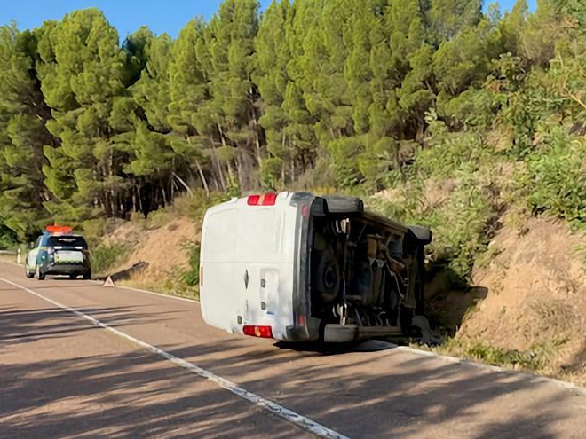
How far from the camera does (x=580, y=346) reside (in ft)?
31.9

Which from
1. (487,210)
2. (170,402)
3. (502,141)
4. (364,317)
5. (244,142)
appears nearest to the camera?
(170,402)

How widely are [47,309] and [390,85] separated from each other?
43.6 feet

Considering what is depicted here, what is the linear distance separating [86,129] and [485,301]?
98.8 feet

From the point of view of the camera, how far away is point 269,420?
609 cm

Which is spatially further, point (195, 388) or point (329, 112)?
point (329, 112)

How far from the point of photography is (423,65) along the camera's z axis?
899 inches

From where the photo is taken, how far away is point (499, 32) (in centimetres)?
2408

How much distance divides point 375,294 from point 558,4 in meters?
6.16

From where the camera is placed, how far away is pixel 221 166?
36.8 meters

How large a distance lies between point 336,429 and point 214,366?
315 cm

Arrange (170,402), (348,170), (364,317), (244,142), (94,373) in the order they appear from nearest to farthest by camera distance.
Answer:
(170,402), (94,373), (364,317), (348,170), (244,142)

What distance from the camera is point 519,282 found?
38.5 feet

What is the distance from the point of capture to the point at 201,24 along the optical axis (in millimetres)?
35539

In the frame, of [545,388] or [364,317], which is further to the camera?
[364,317]

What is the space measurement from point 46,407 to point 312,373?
9.83 ft

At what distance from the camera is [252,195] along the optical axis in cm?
948

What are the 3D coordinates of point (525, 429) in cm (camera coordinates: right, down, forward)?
(189, 172, 589)

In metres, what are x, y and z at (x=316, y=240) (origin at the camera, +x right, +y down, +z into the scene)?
(0.30, 0.27, 9.09)

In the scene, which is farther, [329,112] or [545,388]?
[329,112]

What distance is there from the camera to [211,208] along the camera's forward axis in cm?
1042

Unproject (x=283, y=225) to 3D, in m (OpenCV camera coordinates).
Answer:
(-0.12, 0.08, 8.86)

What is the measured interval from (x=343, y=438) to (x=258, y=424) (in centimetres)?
81
